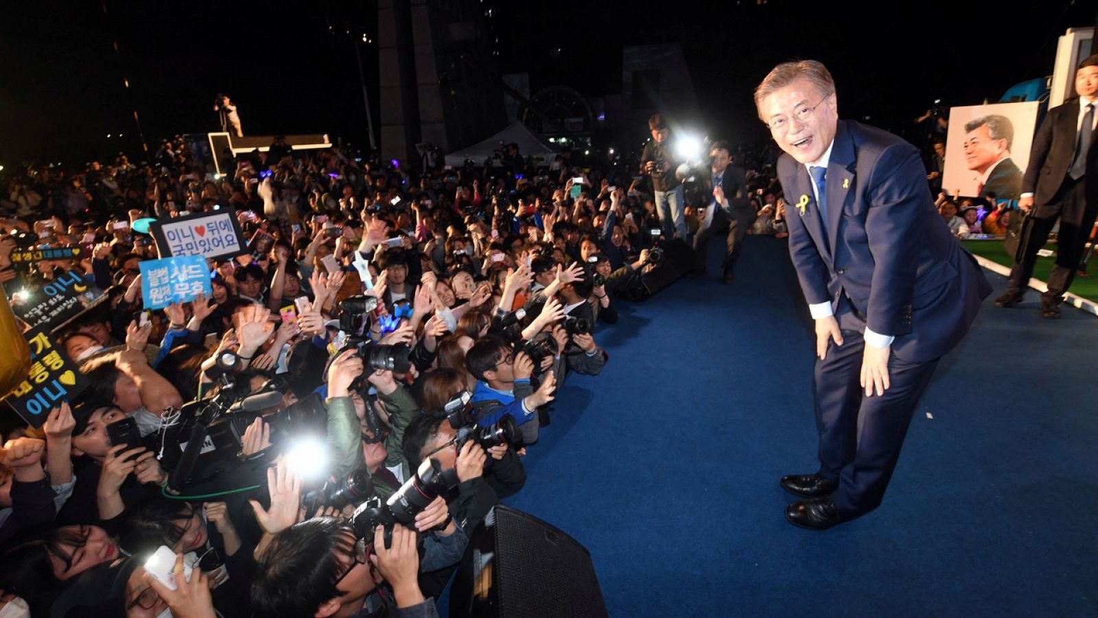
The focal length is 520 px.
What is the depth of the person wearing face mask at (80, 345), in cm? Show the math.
Endpoints: (68, 355), (97, 340)
Real span ≈ 22.1 cm
Span in the image = sqrt((97 - 68)^2 + (355 - 340)^2) = 33 px
Distance from the camera = focal length * real span / span in the image = 520 * 22.1 / 33 = 348.2 cm
